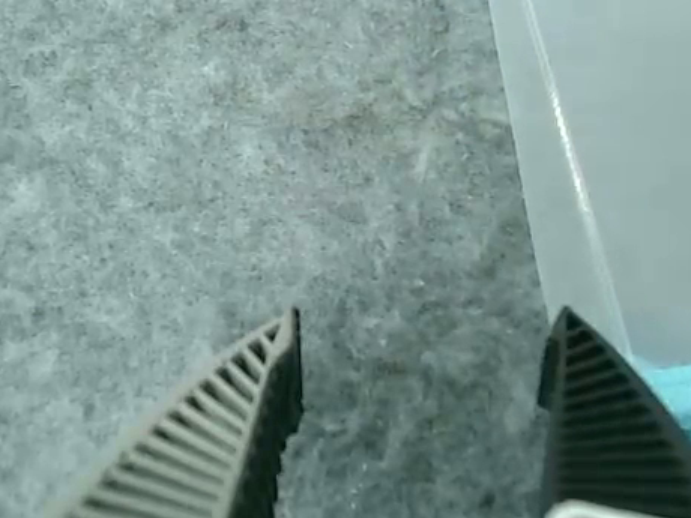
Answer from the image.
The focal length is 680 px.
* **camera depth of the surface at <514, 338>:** 168 mm
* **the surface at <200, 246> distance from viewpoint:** 177 mm
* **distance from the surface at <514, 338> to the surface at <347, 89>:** 85 mm
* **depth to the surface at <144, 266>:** 176 mm
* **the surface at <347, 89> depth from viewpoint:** 195 mm
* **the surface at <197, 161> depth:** 186 mm
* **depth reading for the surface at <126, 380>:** 165 mm
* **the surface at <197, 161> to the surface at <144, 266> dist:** 32 mm
